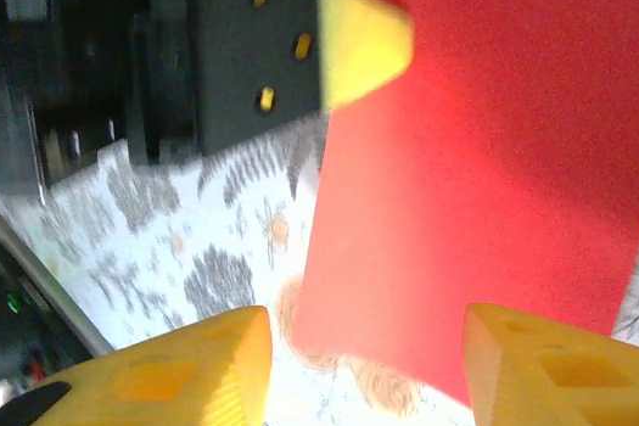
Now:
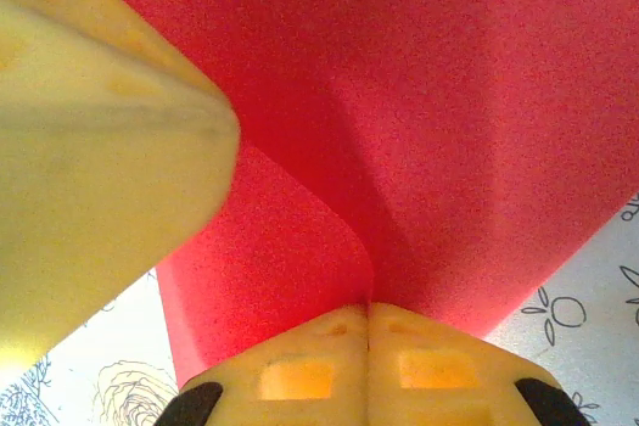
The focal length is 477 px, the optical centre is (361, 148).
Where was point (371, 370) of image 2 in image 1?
moved
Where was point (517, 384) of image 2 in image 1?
on the gripper
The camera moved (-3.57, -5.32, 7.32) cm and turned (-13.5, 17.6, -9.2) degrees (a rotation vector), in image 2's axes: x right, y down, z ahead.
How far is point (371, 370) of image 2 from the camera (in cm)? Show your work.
Match in image 1: it moved, so can't triangulate
Estimated depth ≈ 6.6 cm
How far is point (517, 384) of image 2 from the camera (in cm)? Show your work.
Match in image 1: it moves with the camera, so can't triangulate
Estimated depth ≈ 6.2 cm
